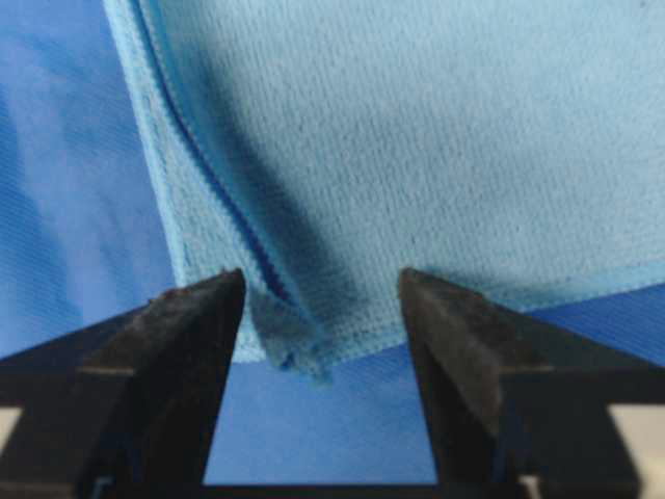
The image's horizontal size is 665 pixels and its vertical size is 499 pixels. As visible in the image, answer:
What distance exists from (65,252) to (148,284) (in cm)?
2.4

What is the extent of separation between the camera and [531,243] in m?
0.161

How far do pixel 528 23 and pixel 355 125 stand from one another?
4.7 centimetres

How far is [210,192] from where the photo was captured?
16.2 centimetres

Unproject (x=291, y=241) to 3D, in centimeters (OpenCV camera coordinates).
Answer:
(-0.9, -0.4, 16.6)

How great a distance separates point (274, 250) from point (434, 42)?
0.063 m

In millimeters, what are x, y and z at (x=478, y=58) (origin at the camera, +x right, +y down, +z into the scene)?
(36, -48, 160)

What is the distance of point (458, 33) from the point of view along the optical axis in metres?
0.160

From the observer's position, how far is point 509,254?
6.36 inches

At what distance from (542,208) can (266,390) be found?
87 millimetres

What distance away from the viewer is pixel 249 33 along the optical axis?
6.45 inches

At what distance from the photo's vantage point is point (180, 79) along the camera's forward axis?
0.538 feet

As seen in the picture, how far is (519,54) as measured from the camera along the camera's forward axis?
0.159m

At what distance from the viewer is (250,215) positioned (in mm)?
164

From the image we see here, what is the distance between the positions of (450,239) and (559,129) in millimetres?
36

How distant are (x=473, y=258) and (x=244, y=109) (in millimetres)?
67

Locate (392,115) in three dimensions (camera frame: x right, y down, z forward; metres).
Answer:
(0.015, -0.034, 0.162)

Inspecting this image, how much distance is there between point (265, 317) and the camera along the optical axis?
172 mm
